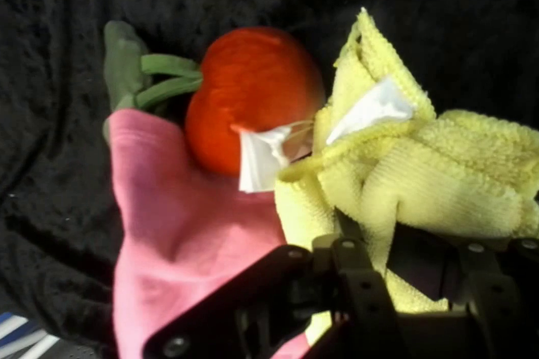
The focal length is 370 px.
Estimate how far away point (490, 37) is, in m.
0.186
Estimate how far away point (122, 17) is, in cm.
25.8
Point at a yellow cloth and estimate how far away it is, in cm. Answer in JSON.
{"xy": [446, 173], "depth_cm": 12.5}
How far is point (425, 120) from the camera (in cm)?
14.0
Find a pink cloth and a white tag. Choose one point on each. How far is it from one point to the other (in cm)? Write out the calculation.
Pink cloth: at (201, 228), depth ≈ 17.2 cm
White tag: at (264, 161), depth ≈ 16.4 cm
Offset across the image ≈ 4.3 cm
Depth offset = 17.2 − 16.4 = 0.8 cm
Total distance = √(offset across the image² + depth offset²) = √(4.3² + 0.8²) = 4.4 cm
